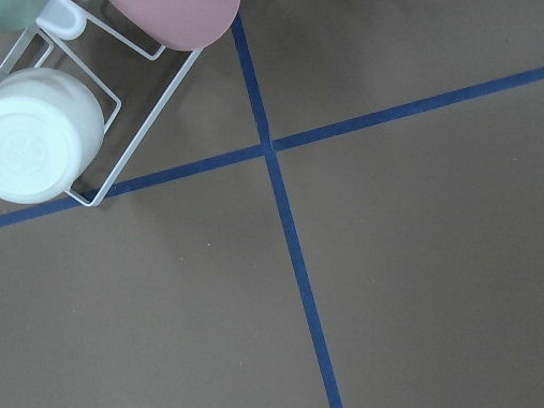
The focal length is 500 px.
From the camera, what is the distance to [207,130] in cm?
41.0

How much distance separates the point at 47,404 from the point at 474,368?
0.352 m

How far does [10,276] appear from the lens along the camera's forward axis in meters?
0.416

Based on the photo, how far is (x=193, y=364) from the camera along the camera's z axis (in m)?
0.413

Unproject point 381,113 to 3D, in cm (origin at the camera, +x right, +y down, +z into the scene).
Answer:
(8.8, -7.3, 40.6)

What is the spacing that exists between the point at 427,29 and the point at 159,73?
0.725 ft

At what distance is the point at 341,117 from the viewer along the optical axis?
0.407m

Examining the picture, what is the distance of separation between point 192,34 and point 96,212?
6.80 inches

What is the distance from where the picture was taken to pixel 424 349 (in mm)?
408

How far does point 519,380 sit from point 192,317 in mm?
266

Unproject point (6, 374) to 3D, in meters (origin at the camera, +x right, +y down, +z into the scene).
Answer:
(-0.225, 0.145, 0.417)

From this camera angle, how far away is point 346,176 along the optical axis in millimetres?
408

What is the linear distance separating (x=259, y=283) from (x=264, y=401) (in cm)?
9.5

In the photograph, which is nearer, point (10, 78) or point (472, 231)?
point (10, 78)

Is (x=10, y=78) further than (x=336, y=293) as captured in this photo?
No

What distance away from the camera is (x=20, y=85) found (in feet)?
0.872

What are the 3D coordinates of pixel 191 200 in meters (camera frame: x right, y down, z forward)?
(-0.067, -0.003, 0.411)

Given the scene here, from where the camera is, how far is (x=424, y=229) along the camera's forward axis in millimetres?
407

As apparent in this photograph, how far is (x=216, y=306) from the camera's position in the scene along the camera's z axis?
1.352 ft

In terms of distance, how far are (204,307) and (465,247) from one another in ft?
0.708
